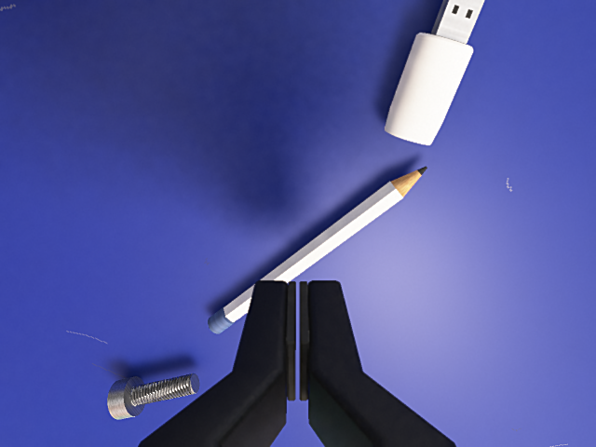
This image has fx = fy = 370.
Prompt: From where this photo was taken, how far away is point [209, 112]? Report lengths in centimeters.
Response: 10.7 centimeters

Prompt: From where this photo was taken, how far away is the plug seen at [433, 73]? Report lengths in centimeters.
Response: 9.1 centimeters

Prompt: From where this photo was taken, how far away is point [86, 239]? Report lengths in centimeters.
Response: 12.7 centimeters

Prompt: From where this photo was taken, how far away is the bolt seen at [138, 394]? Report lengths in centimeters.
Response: 14.8 centimeters

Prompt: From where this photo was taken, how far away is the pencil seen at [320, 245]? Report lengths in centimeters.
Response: 12.0 centimeters

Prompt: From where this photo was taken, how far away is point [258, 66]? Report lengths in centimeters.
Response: 10.2 centimeters

